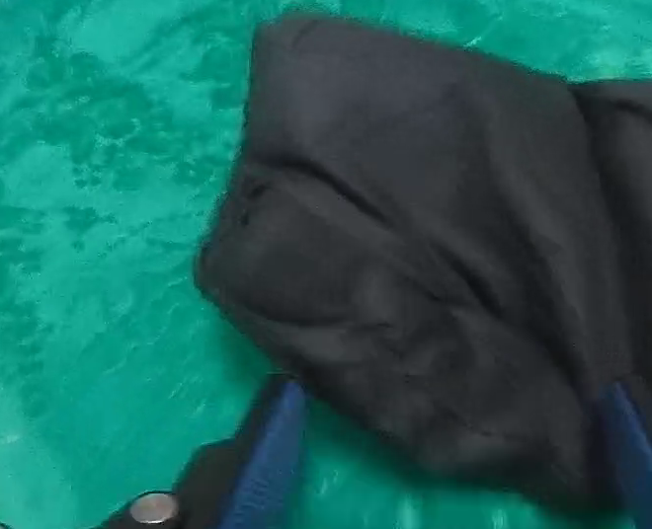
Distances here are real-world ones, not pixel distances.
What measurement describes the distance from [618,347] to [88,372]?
14.1 cm

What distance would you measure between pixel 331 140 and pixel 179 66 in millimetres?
133

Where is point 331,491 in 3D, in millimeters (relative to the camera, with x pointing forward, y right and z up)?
(140, 0, -54)

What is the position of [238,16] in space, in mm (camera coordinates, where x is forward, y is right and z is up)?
(276, -46, 117)

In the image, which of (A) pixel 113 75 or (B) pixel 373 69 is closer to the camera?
(B) pixel 373 69

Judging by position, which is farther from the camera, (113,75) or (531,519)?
(113,75)

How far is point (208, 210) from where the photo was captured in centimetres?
19.6

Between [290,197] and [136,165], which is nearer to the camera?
[290,197]

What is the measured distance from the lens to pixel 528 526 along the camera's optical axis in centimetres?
12.5

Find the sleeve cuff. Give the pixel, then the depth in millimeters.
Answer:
(398,289), 136 millimeters

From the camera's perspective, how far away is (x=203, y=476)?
0.296ft

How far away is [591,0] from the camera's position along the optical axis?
0.252 metres

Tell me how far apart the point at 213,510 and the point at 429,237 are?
0.271ft

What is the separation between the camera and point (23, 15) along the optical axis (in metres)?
0.336

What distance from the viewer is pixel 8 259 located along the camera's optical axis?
0.654 feet

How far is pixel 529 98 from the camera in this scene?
0.520 ft

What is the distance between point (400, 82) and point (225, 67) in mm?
112

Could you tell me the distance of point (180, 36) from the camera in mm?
273
